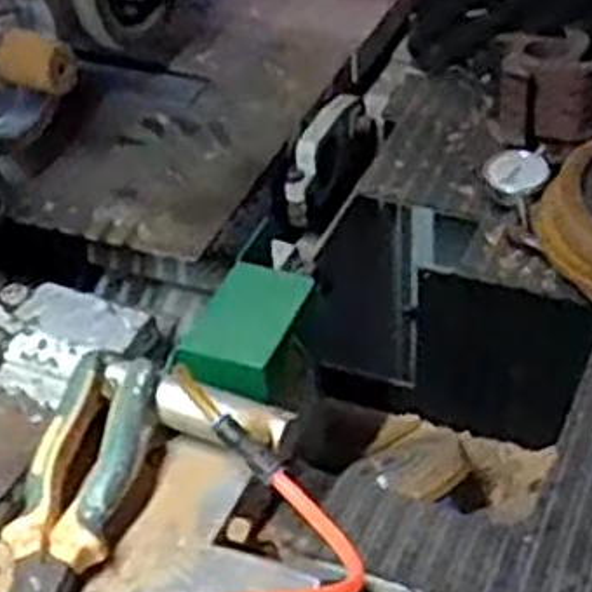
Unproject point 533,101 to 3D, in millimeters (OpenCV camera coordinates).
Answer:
(205, -167, 935)

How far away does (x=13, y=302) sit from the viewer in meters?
0.743

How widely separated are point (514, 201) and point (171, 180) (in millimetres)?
280

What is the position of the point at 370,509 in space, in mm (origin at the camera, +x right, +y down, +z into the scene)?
(46, 133, 673)

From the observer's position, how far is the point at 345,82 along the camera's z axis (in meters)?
1.010

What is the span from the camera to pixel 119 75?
3.390 ft

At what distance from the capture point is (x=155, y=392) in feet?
2.170

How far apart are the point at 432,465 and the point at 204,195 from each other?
0.271m

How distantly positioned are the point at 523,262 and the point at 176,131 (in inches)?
11.99

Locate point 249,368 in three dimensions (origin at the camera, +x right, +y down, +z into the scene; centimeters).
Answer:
(-3.0, 4.8, 73.0)

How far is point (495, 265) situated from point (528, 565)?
0.974 ft

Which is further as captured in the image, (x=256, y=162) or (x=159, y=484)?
(x=256, y=162)

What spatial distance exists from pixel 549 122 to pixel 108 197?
0.376 meters

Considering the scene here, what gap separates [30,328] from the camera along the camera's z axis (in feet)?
2.343

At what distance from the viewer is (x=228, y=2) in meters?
1.092

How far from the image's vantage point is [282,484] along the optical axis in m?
0.597

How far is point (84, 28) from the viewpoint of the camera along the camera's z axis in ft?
2.949

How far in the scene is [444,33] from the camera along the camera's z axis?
3.380ft

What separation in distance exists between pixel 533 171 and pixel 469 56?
17.5cm
